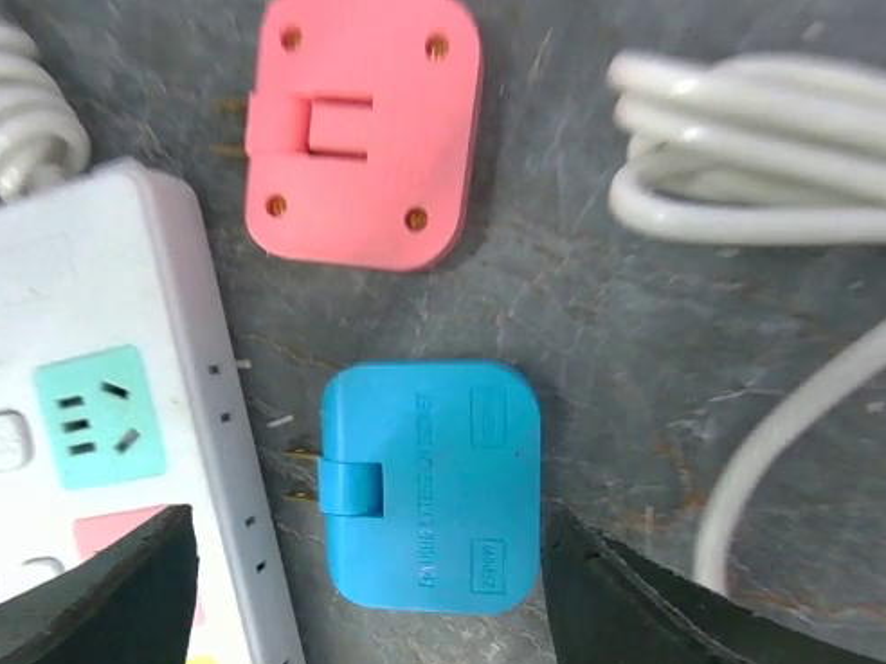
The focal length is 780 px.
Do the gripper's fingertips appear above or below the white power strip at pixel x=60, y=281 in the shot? Below.
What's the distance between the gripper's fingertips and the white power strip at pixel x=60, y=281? 11.0 cm.
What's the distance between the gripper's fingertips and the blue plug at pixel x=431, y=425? 5.1 cm.
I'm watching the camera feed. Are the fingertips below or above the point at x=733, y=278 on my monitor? Below.
